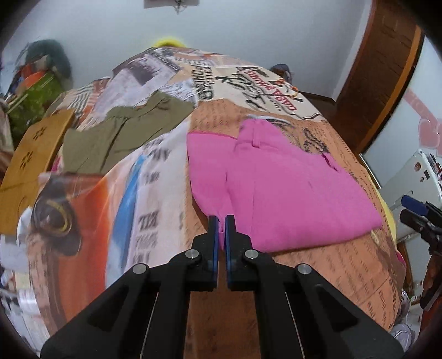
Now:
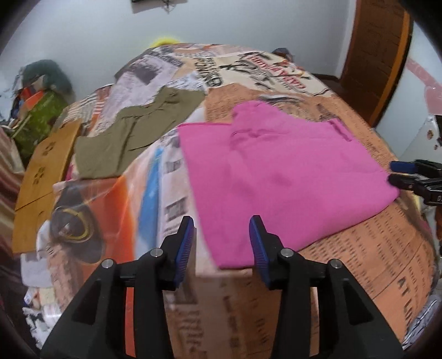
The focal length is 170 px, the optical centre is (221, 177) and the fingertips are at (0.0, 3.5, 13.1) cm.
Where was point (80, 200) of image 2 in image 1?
[63, 194]
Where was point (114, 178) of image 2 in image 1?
[97, 177]
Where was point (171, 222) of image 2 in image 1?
[143, 231]
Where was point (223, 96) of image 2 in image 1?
[211, 111]
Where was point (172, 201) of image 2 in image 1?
[146, 212]
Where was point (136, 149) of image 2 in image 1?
[121, 151]
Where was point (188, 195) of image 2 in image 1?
[161, 208]
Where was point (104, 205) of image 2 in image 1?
[85, 203]
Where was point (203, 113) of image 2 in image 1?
[189, 126]
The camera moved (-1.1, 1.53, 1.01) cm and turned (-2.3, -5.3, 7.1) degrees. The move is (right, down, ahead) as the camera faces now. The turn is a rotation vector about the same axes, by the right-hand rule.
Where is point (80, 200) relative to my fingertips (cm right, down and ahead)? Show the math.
In image 1: (63, 194)
Lens distortion: too large to triangulate
Estimated depth ~ 21.4 cm
Right of the camera ~ -24.2 cm
Down from the camera ~ 3.8 cm
Offset = (right, down, depth) - fingertips = (-24.2, 3.8, 21.4) - (0.0, 3.5, 13.1) = (-24.2, 0.3, 8.3) cm
Would closing now pinch that exact spot? no
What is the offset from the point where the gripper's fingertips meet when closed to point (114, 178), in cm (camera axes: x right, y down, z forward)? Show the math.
In image 1: (97, 177)
Lens distortion: too large to triangulate
Estimated depth ~ 26.2 cm
Right of the camera ~ -19.4 cm
Down from the camera ~ 0.2 cm
Offset = (right, down, depth) - fingertips = (-19.4, 0.2, 26.2) - (0.0, 3.5, 13.1) = (-19.4, -3.3, 13.1) cm
Would closing now pinch that exact spot? no
